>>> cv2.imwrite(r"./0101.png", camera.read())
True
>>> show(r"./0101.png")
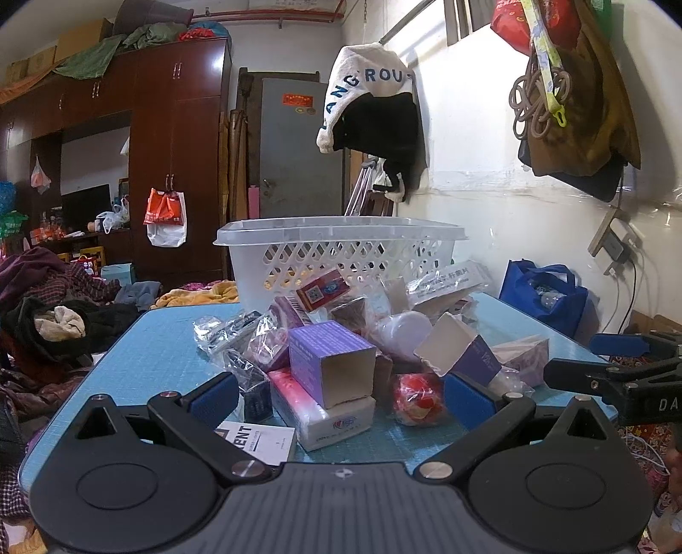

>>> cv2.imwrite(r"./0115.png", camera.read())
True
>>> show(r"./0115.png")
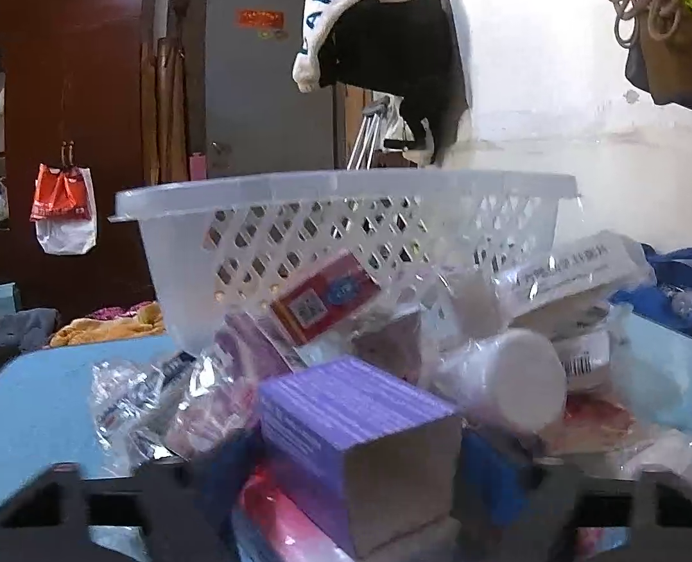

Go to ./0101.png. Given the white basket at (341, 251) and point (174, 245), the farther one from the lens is point (174, 245).
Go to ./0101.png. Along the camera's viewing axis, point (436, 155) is 127 cm out.
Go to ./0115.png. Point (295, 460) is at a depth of 12 cm.
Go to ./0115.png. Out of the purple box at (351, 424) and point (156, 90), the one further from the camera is point (156, 90).
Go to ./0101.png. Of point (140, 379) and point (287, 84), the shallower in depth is point (140, 379).
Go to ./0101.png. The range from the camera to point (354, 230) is 31 cm.
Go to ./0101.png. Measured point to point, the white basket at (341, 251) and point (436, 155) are 121 cm apart.
